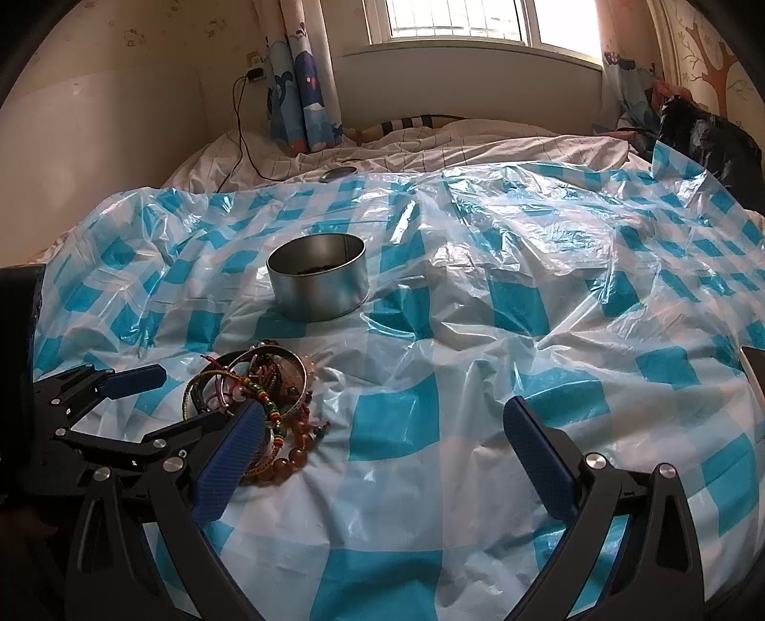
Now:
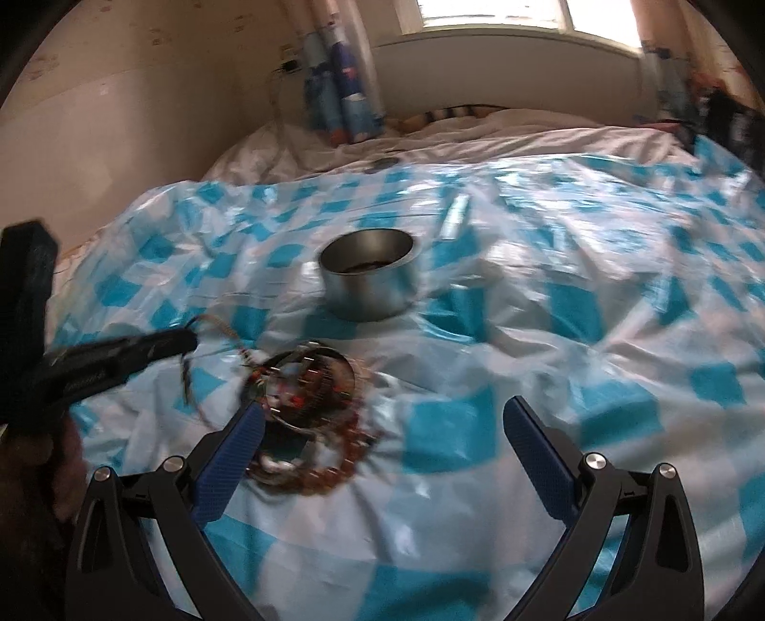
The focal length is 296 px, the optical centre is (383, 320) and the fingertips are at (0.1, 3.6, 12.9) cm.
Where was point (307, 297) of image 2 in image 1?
[260, 300]
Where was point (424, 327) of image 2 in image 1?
[371, 325]
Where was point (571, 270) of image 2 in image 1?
[516, 269]
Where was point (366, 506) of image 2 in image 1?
[317, 493]
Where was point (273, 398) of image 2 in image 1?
[226, 395]
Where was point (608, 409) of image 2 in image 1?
[551, 393]
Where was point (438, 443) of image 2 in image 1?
[384, 431]
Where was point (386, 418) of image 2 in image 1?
[333, 410]
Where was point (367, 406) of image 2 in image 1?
[315, 400]
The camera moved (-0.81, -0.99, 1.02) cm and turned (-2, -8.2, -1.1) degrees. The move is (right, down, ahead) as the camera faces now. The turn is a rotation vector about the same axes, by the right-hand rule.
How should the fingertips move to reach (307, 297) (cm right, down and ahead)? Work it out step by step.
Match in image 1: (260, 300)
Lens distortion: small
With the camera's turn undone = (260, 300) rotated by (2, 8.2, 1.1) degrees = (307, 289)
Parallax in y = 289 - 297 = -8 px, too small to triangulate
Depth by eye ≈ 30.0 cm
Right of the camera ≈ -7.9 cm
Down from the camera ≈ -2.4 cm
Offset = (right, down, depth) - fingertips = (-7.9, -2.4, 30.0) - (0.1, 3.6, 12.9) = (-8.0, -6.0, 17.1) cm
Would closing now pinch that exact spot? no
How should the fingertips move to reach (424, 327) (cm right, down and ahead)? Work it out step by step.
Match in image 1: (371, 325)
Lens distortion: small
With the camera's turn undone = (371, 325) rotated by (2, 8.2, 1.1) degrees = (413, 315)
Parallax in y = 315 - 327 = -12 px
Pixels from centre = 315 - 320 = -5 px
Depth = (focal length · move down - pixels from centre · move ahead) / parallax = (296 · (-0.99) - (-5) · 1.02) / (-12) = (-293.04 - (-5.1)) / (-12) = -287.94 / (-12) = 24.0 cm
Right of the camera = (x - centre x) · depth / focal length = (424 - 383) · 24.0 / 296 = 3.3 cm
Down from the camera = (y - centre y) · depth / focal length = (327 - 320) · 24.0 / 296 = 0.6 cm
Offset = (right, down, depth) - fingertips = (3.3, 0.6, 24.0) - (0.1, 3.6, 12.9) = (3.2, -3.0, 11.1) cm
Would closing now pinch that exact spot? no
